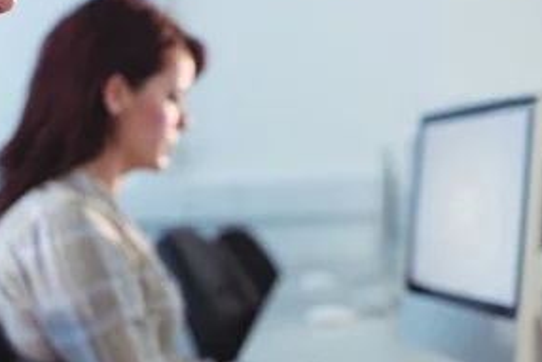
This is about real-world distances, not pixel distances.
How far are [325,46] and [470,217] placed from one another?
2.22m

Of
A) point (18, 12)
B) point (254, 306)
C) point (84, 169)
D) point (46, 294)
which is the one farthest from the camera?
point (18, 12)

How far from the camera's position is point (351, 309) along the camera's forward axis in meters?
2.27

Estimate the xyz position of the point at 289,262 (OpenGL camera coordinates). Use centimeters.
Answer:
(7, -34, -361)

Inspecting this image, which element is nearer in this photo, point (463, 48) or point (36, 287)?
point (36, 287)

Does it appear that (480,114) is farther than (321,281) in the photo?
No

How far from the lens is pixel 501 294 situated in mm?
1322

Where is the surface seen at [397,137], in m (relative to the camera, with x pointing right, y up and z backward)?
(0.52, 0.18, -3.59)

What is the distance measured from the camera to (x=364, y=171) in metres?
3.58

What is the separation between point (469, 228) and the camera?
1.44 meters

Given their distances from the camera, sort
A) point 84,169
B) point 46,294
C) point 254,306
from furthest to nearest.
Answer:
1. point 254,306
2. point 84,169
3. point 46,294

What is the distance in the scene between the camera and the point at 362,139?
3576mm

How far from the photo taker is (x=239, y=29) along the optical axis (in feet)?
11.7

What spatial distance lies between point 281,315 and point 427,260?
78 centimetres

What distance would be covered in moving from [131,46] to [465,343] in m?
0.76

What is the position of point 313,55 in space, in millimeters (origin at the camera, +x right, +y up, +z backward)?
(175, 522, -3556)

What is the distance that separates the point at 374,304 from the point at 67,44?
121 cm

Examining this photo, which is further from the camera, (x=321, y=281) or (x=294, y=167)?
(x=294, y=167)

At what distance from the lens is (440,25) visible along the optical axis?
3537 mm

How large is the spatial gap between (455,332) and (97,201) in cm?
64

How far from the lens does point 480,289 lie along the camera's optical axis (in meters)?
1.39

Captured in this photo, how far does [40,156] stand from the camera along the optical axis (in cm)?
146

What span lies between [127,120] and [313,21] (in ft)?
7.06
